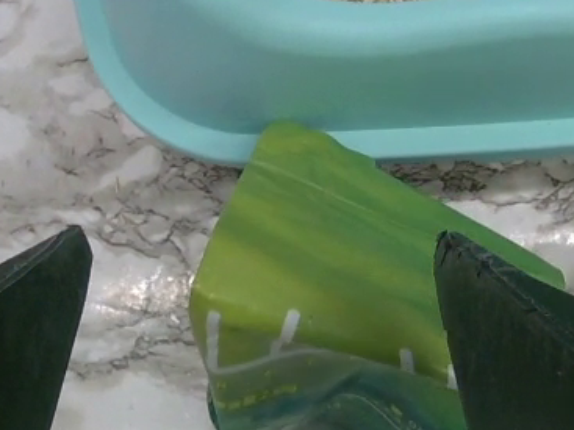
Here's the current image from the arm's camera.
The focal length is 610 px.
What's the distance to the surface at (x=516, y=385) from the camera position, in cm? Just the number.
10.2
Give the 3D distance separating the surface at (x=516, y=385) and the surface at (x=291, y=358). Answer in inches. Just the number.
3.4
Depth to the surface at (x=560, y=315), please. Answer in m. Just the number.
0.095
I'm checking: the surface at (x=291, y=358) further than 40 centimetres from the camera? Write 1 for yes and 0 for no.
0
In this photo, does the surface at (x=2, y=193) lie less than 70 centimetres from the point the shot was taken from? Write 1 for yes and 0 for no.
1
